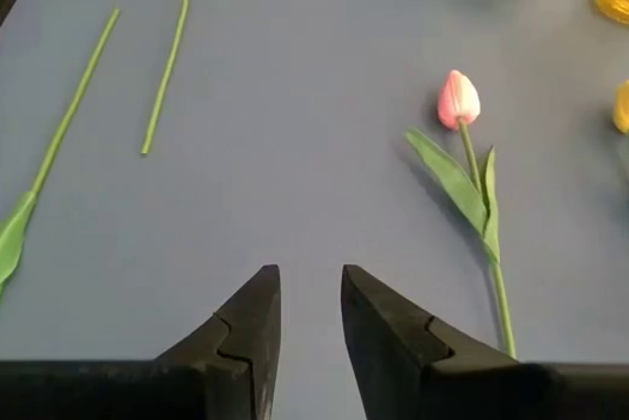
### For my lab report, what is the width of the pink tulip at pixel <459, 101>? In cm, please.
3.2cm

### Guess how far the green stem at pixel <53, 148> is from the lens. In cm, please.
25.8cm

